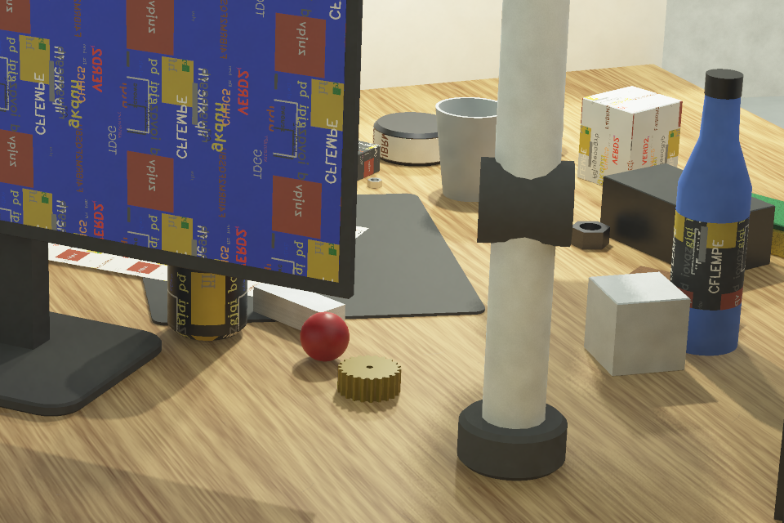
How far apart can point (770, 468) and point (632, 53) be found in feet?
3.687

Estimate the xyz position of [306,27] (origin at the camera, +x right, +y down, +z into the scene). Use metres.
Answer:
(-0.060, -0.166, 1.629)

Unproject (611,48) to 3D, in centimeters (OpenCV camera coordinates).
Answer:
(25.9, -25.2, 272.2)

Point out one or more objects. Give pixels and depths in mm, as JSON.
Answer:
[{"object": "bottle", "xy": [714, 221], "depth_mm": 1849}, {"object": "cube", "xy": [636, 324], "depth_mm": 1829}]

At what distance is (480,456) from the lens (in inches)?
64.96

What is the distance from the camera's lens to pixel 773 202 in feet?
7.126

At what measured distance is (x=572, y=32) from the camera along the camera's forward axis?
269.3cm

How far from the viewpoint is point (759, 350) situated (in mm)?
1902

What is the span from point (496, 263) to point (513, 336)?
0.176 feet

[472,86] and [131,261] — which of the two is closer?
[131,261]

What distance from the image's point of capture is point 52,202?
1.762m

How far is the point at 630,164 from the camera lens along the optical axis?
2270mm

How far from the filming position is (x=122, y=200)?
1.736 metres

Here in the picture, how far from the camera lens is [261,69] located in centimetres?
165.4

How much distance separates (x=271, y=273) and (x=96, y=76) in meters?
0.196

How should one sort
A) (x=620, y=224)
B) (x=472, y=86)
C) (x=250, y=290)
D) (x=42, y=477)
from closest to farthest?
1. (x=42, y=477)
2. (x=250, y=290)
3. (x=620, y=224)
4. (x=472, y=86)

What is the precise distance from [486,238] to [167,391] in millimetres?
319

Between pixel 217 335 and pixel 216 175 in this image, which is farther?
pixel 217 335
